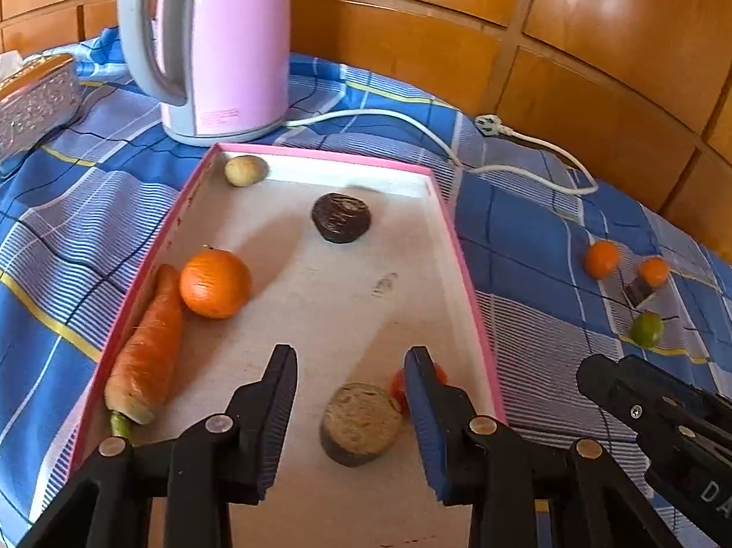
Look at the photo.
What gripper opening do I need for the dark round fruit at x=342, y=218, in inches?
roughly 1.7 in
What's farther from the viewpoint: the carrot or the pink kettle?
the pink kettle
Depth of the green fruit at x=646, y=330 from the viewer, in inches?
roughly 9.3 in
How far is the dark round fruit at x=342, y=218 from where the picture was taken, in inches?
roughly 9.6 in
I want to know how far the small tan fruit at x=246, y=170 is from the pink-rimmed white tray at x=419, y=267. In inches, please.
roughly 6.1 in
